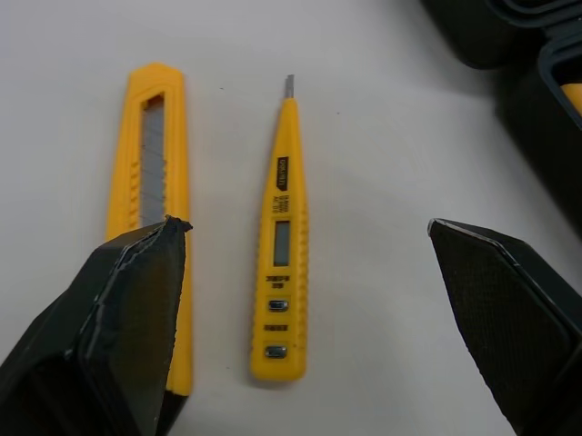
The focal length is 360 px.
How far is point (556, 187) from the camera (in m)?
0.145
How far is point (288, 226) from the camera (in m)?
0.139
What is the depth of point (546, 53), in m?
0.144
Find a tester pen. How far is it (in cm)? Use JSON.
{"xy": [284, 238], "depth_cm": 13.7}
